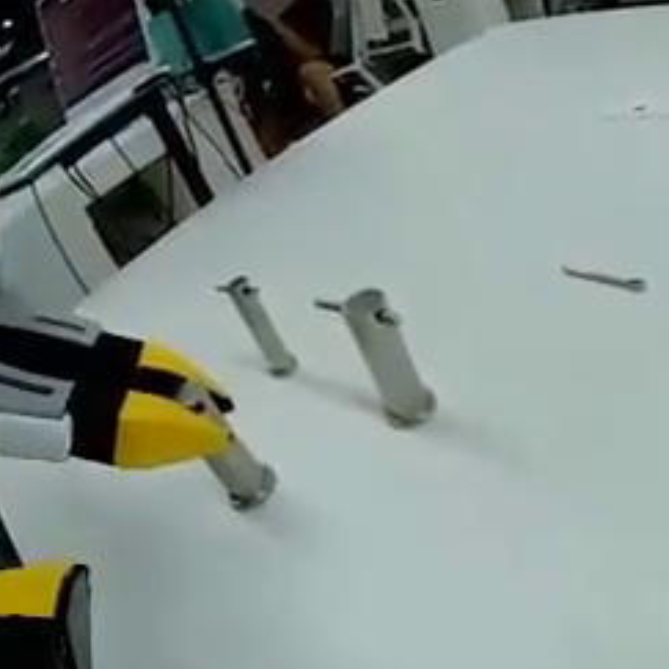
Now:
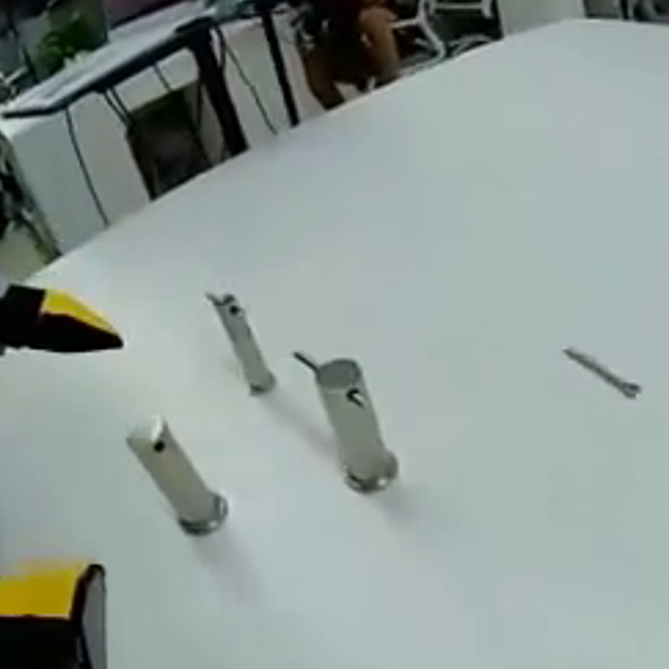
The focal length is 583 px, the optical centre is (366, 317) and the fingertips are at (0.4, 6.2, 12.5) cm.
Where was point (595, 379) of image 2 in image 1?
[598, 286]
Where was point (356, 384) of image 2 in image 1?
[383, 306]
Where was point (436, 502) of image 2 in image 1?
[478, 421]
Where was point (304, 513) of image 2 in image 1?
[351, 463]
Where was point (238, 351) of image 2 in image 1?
[257, 338]
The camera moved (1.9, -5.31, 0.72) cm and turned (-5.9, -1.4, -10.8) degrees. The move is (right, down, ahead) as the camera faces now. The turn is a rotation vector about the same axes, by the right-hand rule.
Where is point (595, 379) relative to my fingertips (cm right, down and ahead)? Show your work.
Match in image 1: (598, 286)
Lens distortion: noticeable, but triangulation still works here
With the camera's turn undone = (598, 286) rotated by (5.9, 1.4, 10.8) degrees = (624, 271)
Disparity in y = 271 - 379 = -108 px
Pixels from centre = 271 - 317 = -46 px
Depth = (focal length * move down - pixels from centre * move ahead) / disparity = (583 * (-5.31) - (-46) * 0.72) / (-108) = (-3095.73 - (-33.12)) / (-108) = -3062.61 / (-108) = 28.4 cm
Right of the camera: about 11.8 cm
Down from the camera: about 3.2 cm
From the fingertips = (right, down, depth) - fingertips = (11.8, 3.2, 28.4) - (0.4, 6.2, 12.5) = (11.4, -3.0, 15.9) cm
Between the fingers? no
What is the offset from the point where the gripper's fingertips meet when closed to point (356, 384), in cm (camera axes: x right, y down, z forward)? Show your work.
Match in image 1: (383, 306)
Lens distortion: small
With the camera's turn undone = (383, 306) rotated by (5.9, 1.4, 10.8) degrees = (405, 251)
Disparity in y = 251 - 384 = -133 px
Pixels from centre = 251 - 317 = -66 px
Depth = (focal length * move down - pixels from centre * move ahead) / disparity = (583 * (-5.31) - (-66) * 0.72) / (-133) = (-3095.73 - (-47.52)) / (-133) = -3048.21 / (-133) = 22.9 cm
Right of the camera = (x - centre x) * depth / focal length = (356 - 366) * 22.9 / 583 = -0.4 cm
Down from the camera = (y - centre y) * depth / focal length = (384 - 317) * 22.9 / 583 = 2.6 cm
From the fingertips = (right, down, depth) - fingertips = (-0.4, 2.6, 22.9) - (0.4, 6.2, 12.5) = (-0.8, -3.6, 10.4) cm
Between the fingers? no
